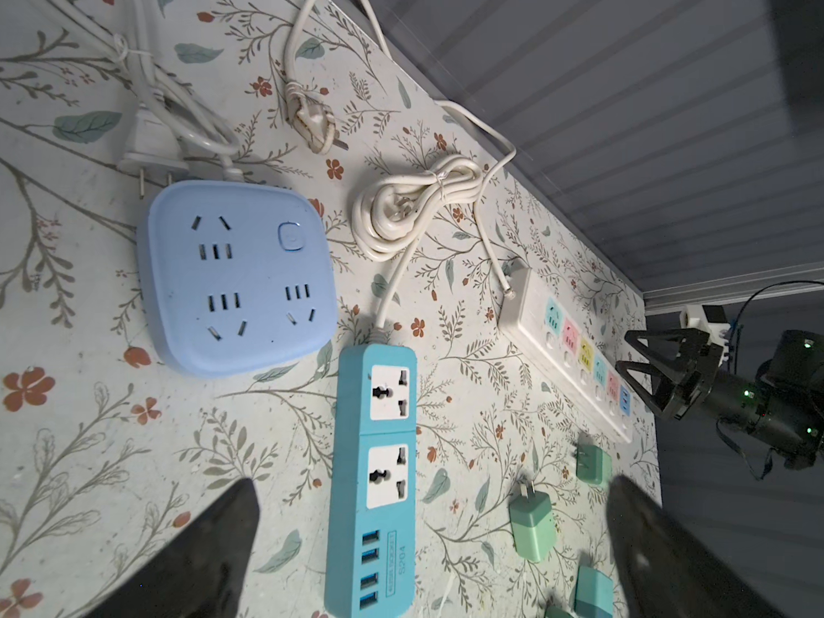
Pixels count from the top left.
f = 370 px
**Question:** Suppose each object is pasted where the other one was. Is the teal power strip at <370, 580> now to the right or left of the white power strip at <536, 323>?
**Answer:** right

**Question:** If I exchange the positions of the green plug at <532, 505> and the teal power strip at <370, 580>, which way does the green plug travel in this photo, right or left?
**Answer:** left

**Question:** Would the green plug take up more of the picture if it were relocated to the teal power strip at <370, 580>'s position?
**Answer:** yes

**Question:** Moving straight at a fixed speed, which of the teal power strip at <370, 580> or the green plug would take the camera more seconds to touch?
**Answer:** the green plug

